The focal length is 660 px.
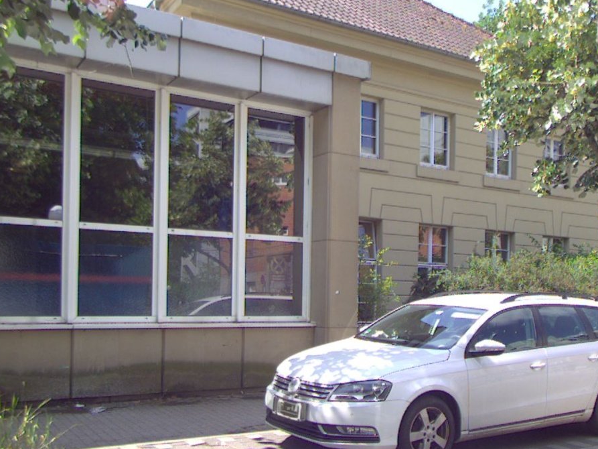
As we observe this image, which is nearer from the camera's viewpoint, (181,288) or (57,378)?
(57,378)

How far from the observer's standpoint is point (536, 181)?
10.1m

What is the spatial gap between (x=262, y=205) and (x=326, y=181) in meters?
2.06

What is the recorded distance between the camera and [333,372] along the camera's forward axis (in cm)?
556

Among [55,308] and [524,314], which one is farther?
[55,308]

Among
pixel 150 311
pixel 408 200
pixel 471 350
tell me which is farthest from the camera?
pixel 408 200

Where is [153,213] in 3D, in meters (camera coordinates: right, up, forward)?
(-1.96, 0.13, 8.92)

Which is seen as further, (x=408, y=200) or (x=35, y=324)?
(x=408, y=200)

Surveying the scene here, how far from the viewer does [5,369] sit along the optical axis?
7.65m

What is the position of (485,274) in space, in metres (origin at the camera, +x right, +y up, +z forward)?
(3.98, -1.03, 14.06)

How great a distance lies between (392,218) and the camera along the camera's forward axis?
18.1m

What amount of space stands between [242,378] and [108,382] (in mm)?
1898

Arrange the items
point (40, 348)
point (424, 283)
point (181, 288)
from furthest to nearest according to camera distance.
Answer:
point (424, 283), point (181, 288), point (40, 348)

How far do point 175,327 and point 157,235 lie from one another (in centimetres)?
121

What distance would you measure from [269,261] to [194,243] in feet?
5.51

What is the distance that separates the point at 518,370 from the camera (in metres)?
6.24

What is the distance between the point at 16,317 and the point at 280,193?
4823 mm

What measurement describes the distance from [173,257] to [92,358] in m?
2.39

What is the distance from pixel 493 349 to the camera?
583cm

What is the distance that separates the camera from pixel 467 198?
19.6 metres

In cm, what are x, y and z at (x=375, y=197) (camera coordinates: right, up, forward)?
(205, 69, 1786)

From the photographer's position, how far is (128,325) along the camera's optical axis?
27.5ft

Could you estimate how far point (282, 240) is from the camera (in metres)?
10.5
